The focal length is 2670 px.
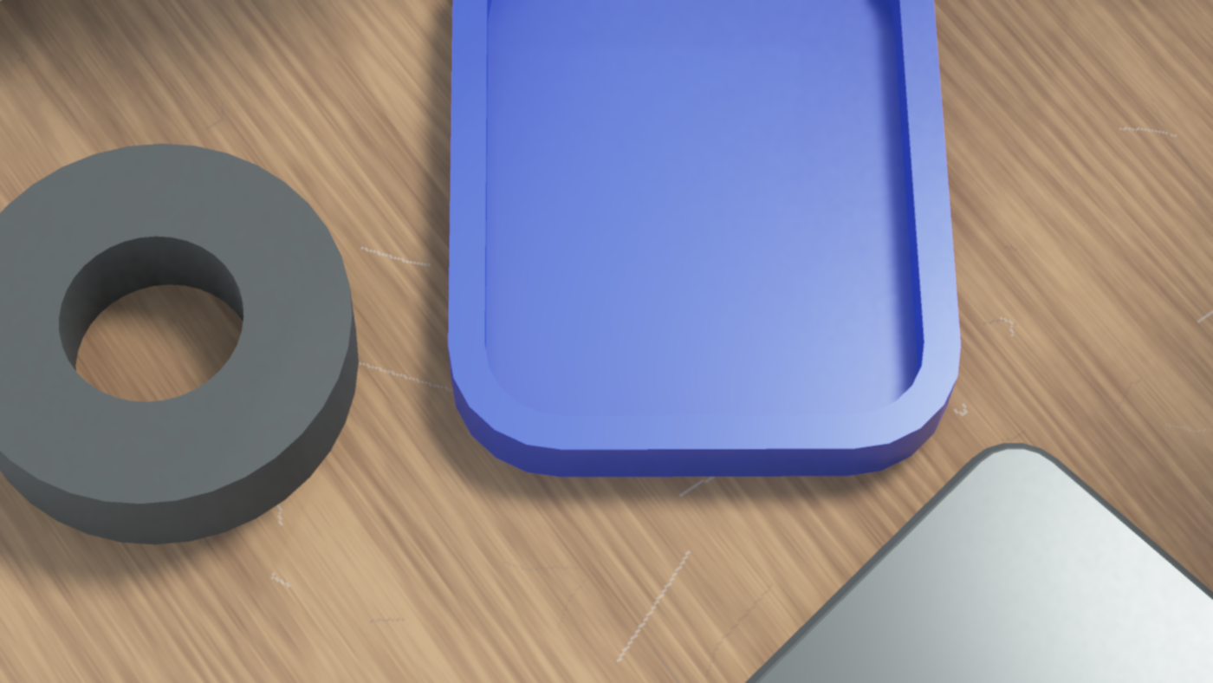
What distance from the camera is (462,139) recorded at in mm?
489

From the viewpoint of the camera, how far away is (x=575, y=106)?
503 mm

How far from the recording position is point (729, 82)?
506mm

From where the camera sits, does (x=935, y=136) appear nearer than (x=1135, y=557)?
No

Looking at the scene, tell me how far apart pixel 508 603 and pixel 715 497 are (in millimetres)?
41

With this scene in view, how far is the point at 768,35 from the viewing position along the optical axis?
0.51 meters

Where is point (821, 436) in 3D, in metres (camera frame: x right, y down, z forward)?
(0.037, 0.016, 0.465)

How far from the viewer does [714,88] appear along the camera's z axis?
506 millimetres

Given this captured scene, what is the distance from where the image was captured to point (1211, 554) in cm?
47.1

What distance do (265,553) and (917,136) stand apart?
0.14 meters

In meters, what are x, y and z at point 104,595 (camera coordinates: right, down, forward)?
(-0.087, 0.044, 0.463)

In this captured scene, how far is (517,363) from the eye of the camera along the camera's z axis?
0.48 metres

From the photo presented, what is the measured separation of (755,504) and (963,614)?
0.04 meters

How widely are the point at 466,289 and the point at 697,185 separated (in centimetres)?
5.1

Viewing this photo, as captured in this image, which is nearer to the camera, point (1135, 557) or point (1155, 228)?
point (1135, 557)

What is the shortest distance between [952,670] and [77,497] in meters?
0.15

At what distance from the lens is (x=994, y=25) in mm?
517

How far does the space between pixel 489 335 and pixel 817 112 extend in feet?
0.25

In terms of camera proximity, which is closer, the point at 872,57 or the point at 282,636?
the point at 282,636

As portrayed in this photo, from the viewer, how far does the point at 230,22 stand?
51.3 centimetres

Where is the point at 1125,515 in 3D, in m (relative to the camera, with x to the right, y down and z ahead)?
(0.092, 0.031, 0.473)
